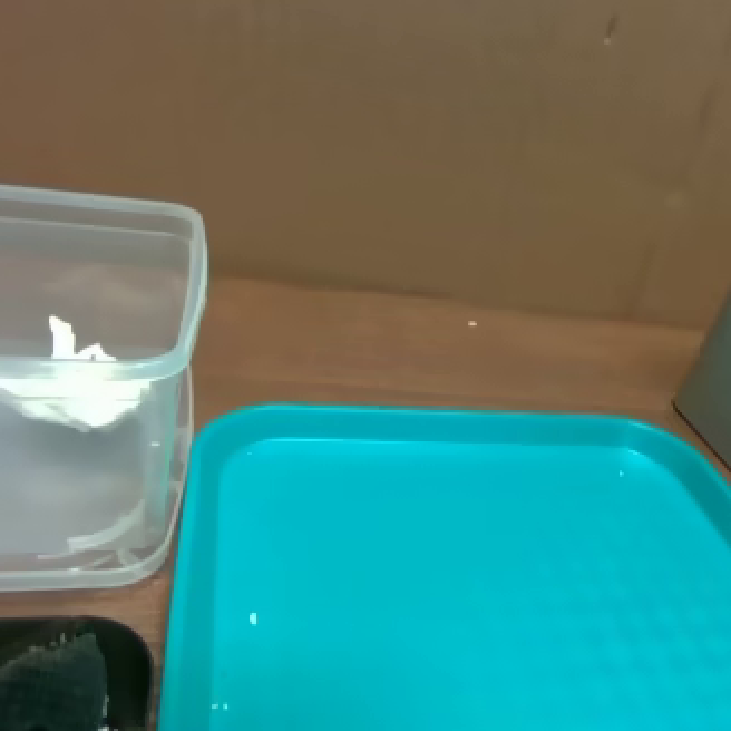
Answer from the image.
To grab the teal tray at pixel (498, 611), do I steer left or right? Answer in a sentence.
Aligning the TCP with the teal tray requires a shift to the right.
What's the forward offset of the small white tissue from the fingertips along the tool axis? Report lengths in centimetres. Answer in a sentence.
The along-axis distance from the fingertips to the small white tissue works out to 15.3 cm.
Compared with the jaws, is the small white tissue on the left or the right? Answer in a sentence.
Relative to the end effector, the small white tissue falls on the left.
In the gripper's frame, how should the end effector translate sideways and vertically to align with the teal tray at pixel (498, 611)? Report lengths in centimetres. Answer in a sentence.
To center the teal tray at pixel (498, 611) on the tool axis, the gripper moves 2.1 cm to the right and 15.9 cm down.
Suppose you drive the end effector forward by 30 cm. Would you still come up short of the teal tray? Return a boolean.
false
